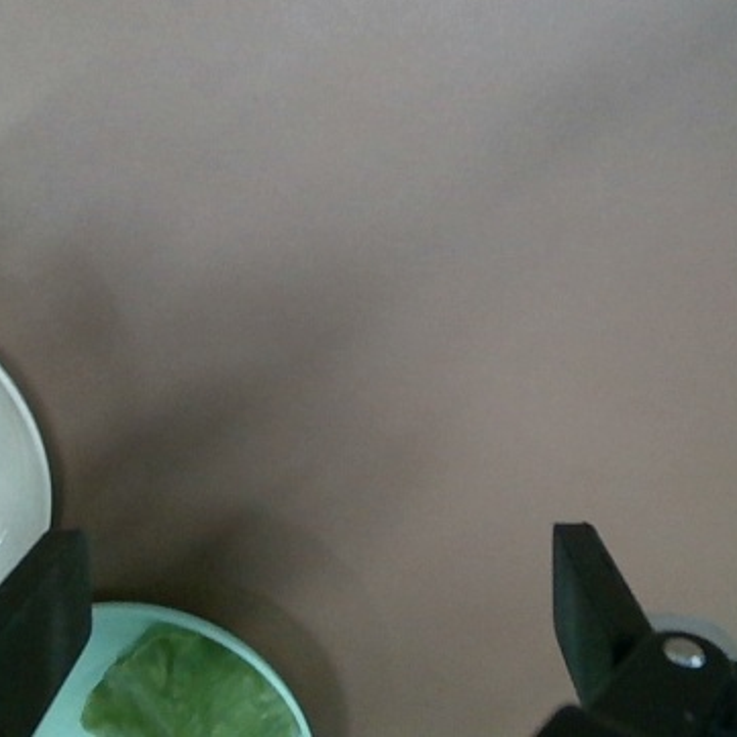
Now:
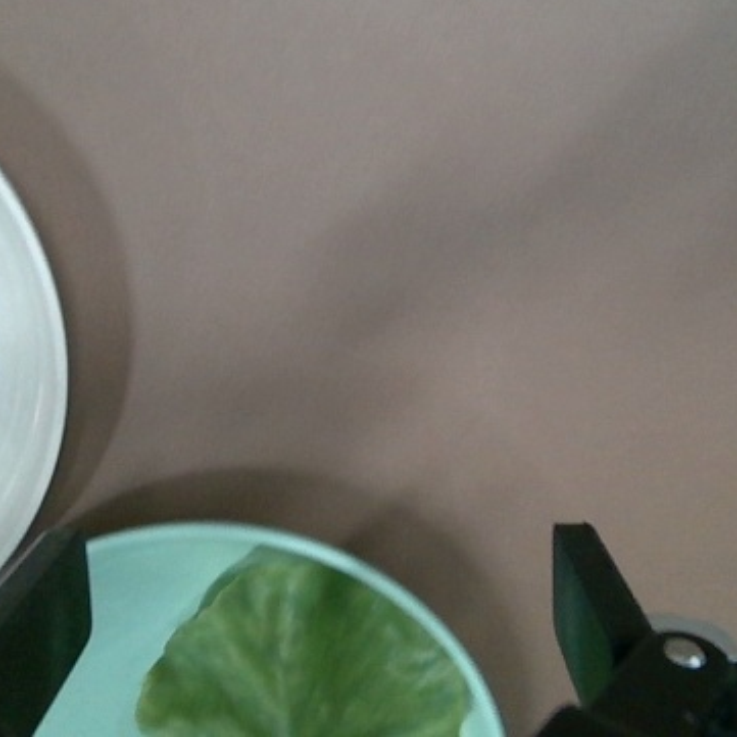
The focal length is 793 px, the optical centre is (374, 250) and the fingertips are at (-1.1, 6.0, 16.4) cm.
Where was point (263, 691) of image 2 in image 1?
[158, 713]
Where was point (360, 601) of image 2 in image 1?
[228, 661]
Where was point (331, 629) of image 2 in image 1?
[208, 678]
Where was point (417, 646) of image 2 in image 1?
[264, 691]
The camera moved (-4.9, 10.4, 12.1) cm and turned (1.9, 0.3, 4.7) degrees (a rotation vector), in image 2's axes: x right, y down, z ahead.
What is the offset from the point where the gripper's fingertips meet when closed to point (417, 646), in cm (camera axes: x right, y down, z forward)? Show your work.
In image 1: (264, 691)
Lens distortion: small
Without the rotation = (264, 691) rotated by (-1.9, -0.3, -4.7) degrees = (296, 734)
Parallax in x = 296 - 417 = -121 px
Pixels from centre = 296 - 374 = -78 px
Depth = (focal length × move right - pixels from centre × move ahead) / parallax = (793 × (-4.9) - (-78) × 12.1) / (-121) = (-3885.7 - (-943.8)) / (-121) = -2941.9 / (-121) = 24.3 cm
Right of the camera = (x - centre x) × depth / focal length = (417 - 374) × 24.3 / 793 = 1.3 cm
Down from the camera = (y - centre y) × depth / focal length = (646 - 250) × 24.3 / 793 = 12.1 cm
Offset = (right, down, depth) - fingertips = (1.3, 12.1, 24.3) - (-1.1, 6.0, 16.4) = (2.4, 6.1, 7.9) cm
Would closing now pinch that exact spot? no
